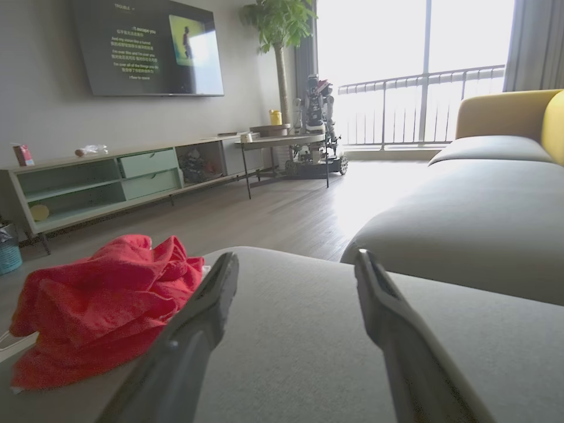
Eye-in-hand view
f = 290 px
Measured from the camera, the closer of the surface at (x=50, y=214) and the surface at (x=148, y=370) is the surface at (x=148, y=370).
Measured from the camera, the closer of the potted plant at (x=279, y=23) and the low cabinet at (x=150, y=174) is the low cabinet.
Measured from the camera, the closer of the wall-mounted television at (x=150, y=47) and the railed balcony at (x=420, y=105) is the wall-mounted television.
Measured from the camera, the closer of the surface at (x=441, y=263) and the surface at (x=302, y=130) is the surface at (x=441, y=263).
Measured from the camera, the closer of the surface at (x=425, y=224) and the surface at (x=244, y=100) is the surface at (x=425, y=224).
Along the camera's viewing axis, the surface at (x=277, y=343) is 0.3 metres out.
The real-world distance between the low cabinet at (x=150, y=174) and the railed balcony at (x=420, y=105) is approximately 2.8 metres.
